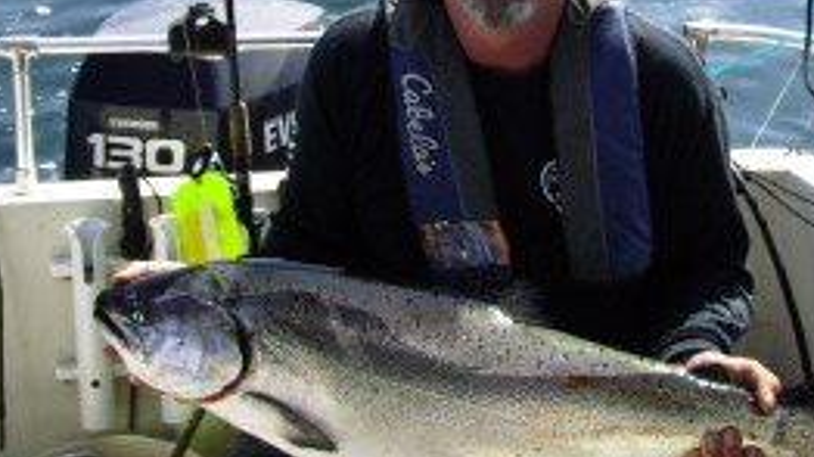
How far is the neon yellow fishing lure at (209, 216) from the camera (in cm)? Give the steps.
Opposite edges: (205, 171), (222, 259)
Real span ≈ 25.5 cm
Span in pixels = √((222 − 205)² + (259 − 171)²) = 90 px
Focal length ≈ 1400 px
Distance from the camera = focal length × real span ÷ span in pixels = 1400 × 25.5 ÷ 90 = 396.7 cm
